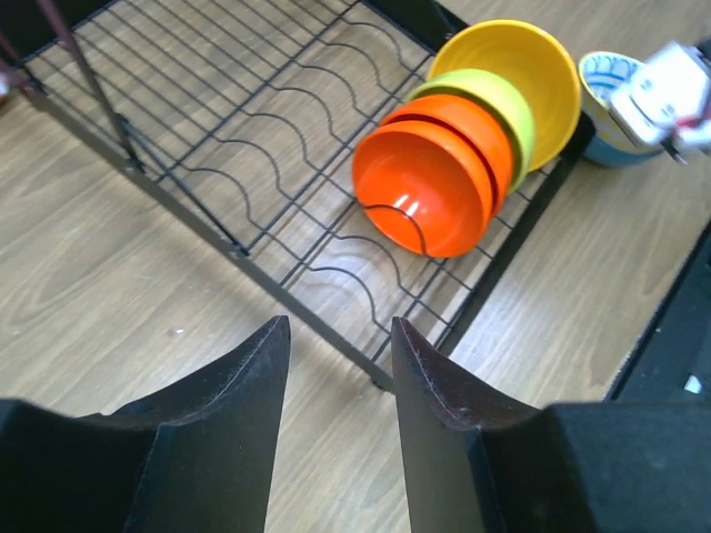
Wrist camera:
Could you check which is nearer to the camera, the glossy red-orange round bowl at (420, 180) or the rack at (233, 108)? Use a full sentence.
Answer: In this photo, of the glossy red-orange round bowl at (420, 180) and the rack at (233, 108), the one closer to the camera is the glossy red-orange round bowl.
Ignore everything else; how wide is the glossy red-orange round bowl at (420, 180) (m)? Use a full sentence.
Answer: The true width of the glossy red-orange round bowl at (420, 180) is 0.109 m.
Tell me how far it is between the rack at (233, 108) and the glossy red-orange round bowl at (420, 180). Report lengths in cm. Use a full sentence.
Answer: Going straight from the rack at (233, 108) to the glossy red-orange round bowl at (420, 180) covers 18.7 cm.
